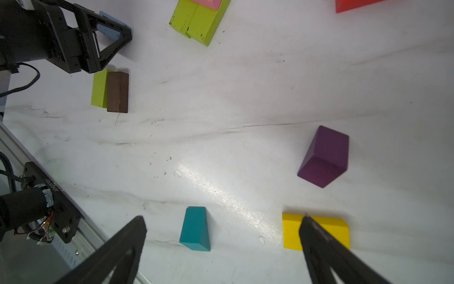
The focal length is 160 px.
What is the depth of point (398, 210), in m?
0.151
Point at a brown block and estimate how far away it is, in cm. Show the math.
Pixel: (117, 78)
Opposite edges: (107, 92), (128, 92)
Apparent size = 128 − 107 = 21 px
Real size ≈ 3.3 cm
Depth = focal length × real size ÷ apparent size = 160 × 3.3 ÷ 21 = 25.1 cm
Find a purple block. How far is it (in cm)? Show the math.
Pixel: (325, 163)
Opposite edges: (316, 184), (340, 132)
Apparent size = √((340 − 316)² + (184 − 132)²) = 57 px
Real size ≈ 5.7 cm
Depth = focal length × real size ÷ apparent size = 160 × 5.7 ÷ 57 = 16.0 cm
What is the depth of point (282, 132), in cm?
18.4
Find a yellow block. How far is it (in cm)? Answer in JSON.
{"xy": [336, 226], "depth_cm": 15.6}
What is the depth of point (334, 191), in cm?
16.8
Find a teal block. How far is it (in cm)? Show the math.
Pixel: (194, 238)
Opposite edges: (182, 228), (207, 229)
Apparent size = √((207 − 182)² + (229 − 228)²) = 25 px
Real size ≈ 3.4 cm
Depth = focal length × real size ÷ apparent size = 160 × 3.4 ÷ 25 = 21.8 cm
